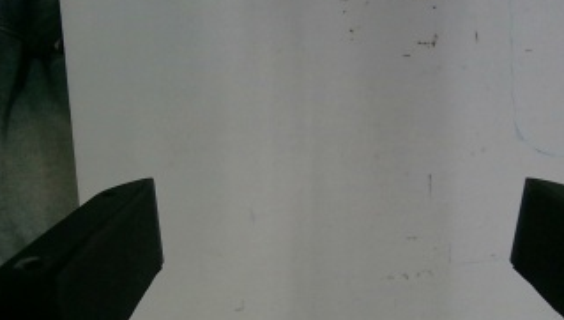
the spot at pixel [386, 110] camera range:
262 millimeters
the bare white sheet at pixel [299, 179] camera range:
263 millimeters
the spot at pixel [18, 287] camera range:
59 millimeters
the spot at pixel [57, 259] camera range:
63 millimeters
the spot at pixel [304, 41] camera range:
259 millimeters
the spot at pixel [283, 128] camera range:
261 millimeters
